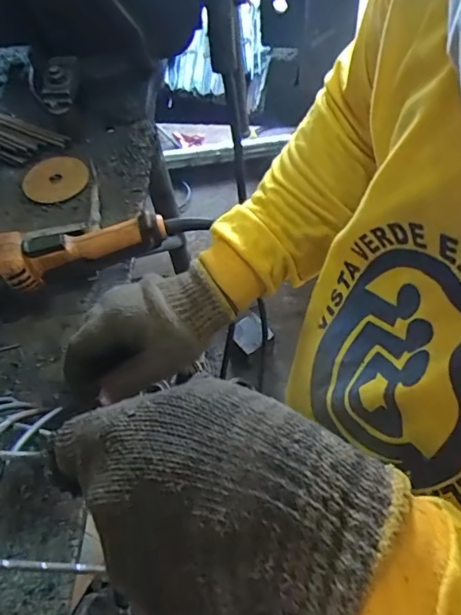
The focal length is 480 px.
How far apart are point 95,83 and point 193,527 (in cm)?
57.1

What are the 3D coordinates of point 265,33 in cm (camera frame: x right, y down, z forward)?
(9.0, -68.9, 122.9)

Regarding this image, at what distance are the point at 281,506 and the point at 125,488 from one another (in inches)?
2.31

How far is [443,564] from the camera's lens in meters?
0.165

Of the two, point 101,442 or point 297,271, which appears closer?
point 101,442

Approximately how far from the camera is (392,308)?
276 mm

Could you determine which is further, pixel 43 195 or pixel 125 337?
pixel 43 195

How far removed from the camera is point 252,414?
0.641ft

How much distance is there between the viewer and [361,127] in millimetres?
364

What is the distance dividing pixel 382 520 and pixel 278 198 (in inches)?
11.13

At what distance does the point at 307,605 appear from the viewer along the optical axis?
16.6 centimetres

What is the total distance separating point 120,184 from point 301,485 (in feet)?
1.554

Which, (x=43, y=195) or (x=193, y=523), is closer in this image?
(x=193, y=523)

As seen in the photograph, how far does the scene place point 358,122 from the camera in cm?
36.3

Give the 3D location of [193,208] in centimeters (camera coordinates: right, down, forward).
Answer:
(-13.0, -34.8, 172.3)

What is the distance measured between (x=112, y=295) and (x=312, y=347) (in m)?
0.168

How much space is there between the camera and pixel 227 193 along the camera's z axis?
1.741 m

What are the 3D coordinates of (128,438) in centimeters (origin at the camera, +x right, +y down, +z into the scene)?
(-4.0, 5.2, 19.0)

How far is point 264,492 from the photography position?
0.173 meters

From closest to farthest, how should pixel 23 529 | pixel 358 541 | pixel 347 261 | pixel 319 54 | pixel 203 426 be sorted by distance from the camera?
1. pixel 358 541
2. pixel 203 426
3. pixel 347 261
4. pixel 23 529
5. pixel 319 54

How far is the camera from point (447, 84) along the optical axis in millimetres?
203

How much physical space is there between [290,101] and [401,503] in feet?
4.531

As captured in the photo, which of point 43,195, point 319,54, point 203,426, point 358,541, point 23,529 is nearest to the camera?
point 358,541
